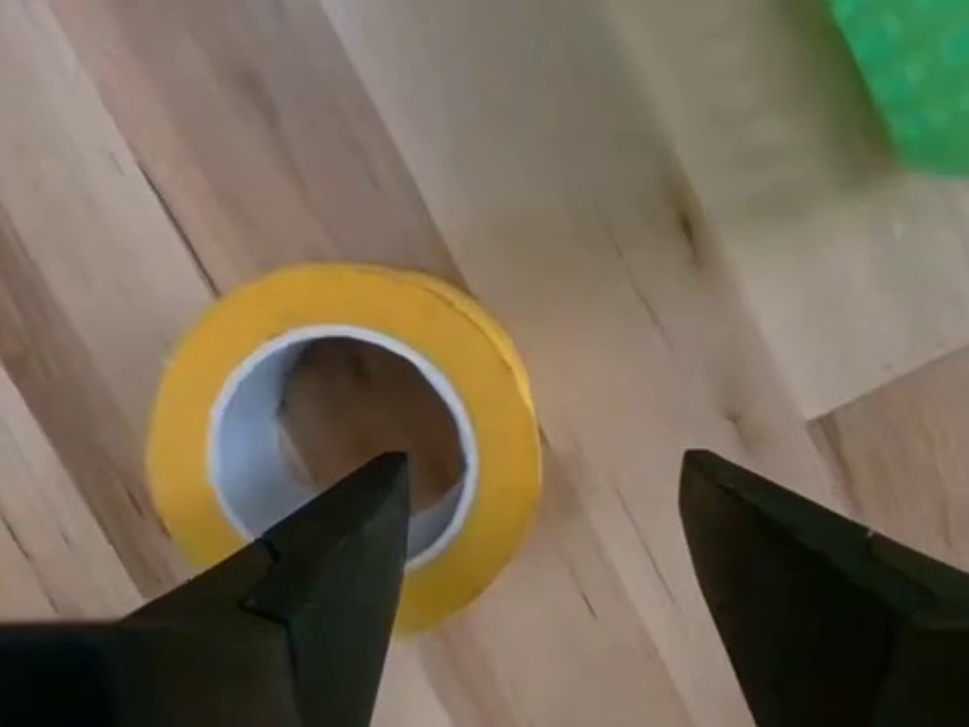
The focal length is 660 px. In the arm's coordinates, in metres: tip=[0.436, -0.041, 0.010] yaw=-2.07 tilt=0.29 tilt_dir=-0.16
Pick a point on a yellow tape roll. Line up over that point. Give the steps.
Yellow tape roll: at (344, 441)
Going straight down, the gripper lands at: (559, 457)
Offset right in the image ≈ -0.041 m
Offset up in the image ≈ 0.002 m
Image right, in the arm's axes = (cos(yaw), sin(yaw)) = (cos(-2.07), sin(-2.07)) = (-0.479, -0.878)
Image up, in the arm's axes = (-sin(yaw), cos(yaw)) = (0.878, -0.479)
Move = offset right * image right + offset up * image up = -0.041 * (-0.479, -0.878) + 0.002 * (0.878, -0.479) = (0.021, 0.035) m
Goal = tip + move = (0.436, -0.041) + (0.021, 0.035) = (0.457, -0.006) m
Distance to move = sqrt(0.021^2 + 0.035^2) = 0.041 m
Already lined up (within 0.02 m)? 0.041 >= 0.02, so no
